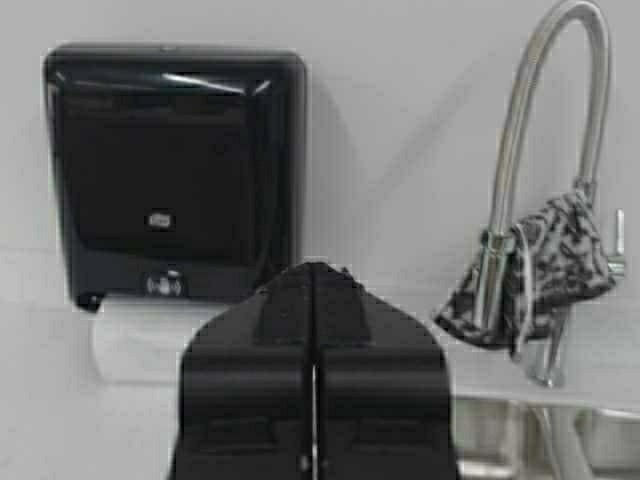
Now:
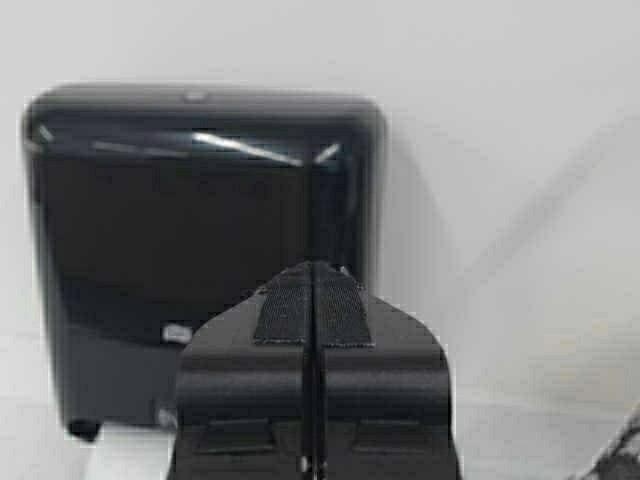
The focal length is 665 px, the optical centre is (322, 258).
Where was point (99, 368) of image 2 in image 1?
[101, 252]
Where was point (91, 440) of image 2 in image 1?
[95, 312]
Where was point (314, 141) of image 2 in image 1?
[252, 77]
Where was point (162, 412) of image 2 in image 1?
[150, 282]
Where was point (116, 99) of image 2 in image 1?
[111, 51]
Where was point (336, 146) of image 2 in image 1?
[268, 81]
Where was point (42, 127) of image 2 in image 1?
[57, 72]
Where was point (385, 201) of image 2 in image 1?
[312, 131]
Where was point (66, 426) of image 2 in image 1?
[74, 299]
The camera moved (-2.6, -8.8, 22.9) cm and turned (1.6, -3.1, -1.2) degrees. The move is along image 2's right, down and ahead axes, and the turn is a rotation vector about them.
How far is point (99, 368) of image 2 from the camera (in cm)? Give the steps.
Match in image 1: (101, 252)
Lens distortion: small
Without the rotation = (101, 252) rotated by (-1.6, 3.1, 1.2) degrees = (140, 266)
Disparity in y = 266 - 368 = -102 px
Pixels from centre = 266 - 258 = 8 px
Depth = (focal length × move down - pixels from centre × move ahead) / disparity = (665 × (-8.8) - 8 × 22.9) / (-102) = (-5852 - 183.2) / (-102) = -6035.2 / (-102) = 59.2 cm
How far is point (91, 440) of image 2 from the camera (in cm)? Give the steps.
Match in image 1: (95, 312)
Lens distortion: small
Without the rotation = (95, 312) rotated by (-1.6, 3.1, 1.2) degrees = (133, 325)
Disparity in y = 325 - 440 = -115 px
Pixels from centre = 325 - 258 = 67 px
Depth = (focal length × move down - pixels from centre × move ahead) / disparity = (665 × (-8.8) - 67 × 22.9) / (-115) = (-5852 - 1534.3) / (-115) = -7386.3 / (-115) = 64.2 cm
